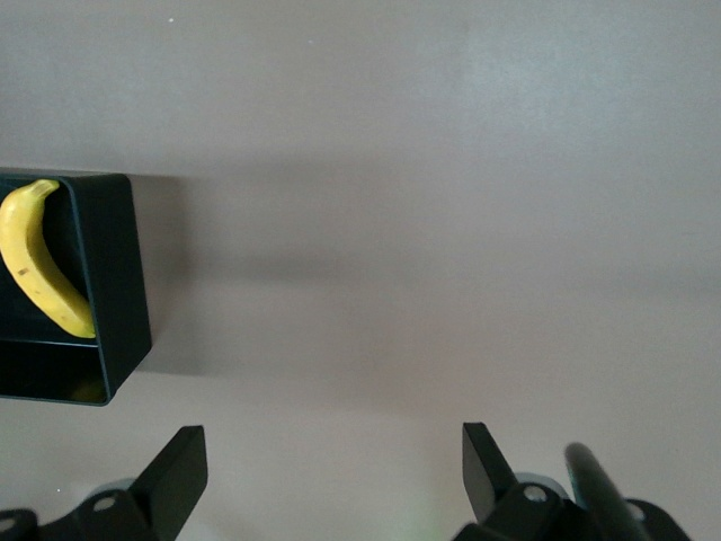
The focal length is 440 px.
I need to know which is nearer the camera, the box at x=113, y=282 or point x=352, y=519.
box at x=113, y=282

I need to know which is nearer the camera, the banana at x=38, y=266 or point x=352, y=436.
banana at x=38, y=266

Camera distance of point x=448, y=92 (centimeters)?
42.6

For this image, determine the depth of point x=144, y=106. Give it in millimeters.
457

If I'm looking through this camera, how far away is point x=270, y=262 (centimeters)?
50.1

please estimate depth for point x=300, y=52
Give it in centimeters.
42.6

